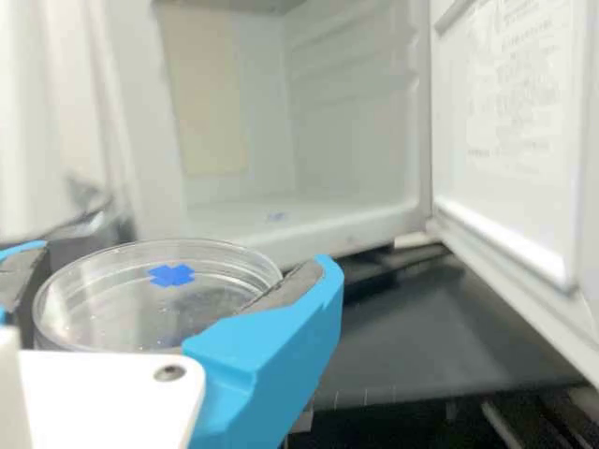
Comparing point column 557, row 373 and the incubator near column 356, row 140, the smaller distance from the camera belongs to point column 557, row 373.
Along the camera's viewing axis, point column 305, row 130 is 67.3 centimetres out.
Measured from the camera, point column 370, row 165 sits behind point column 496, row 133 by 26.8 centimetres.
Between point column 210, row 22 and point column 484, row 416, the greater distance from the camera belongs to point column 210, row 22.
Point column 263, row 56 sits 66.8 centimetres from the camera.
